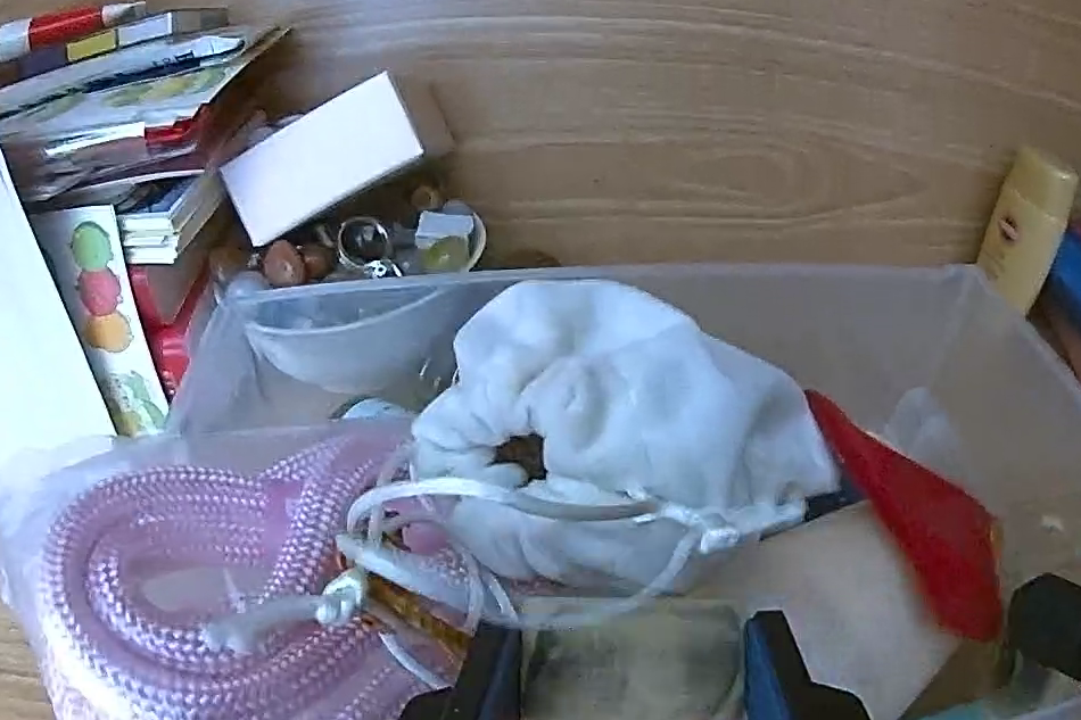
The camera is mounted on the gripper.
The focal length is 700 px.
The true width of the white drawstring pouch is 63 millimetres.
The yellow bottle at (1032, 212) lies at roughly 291 millimetres from the camera.
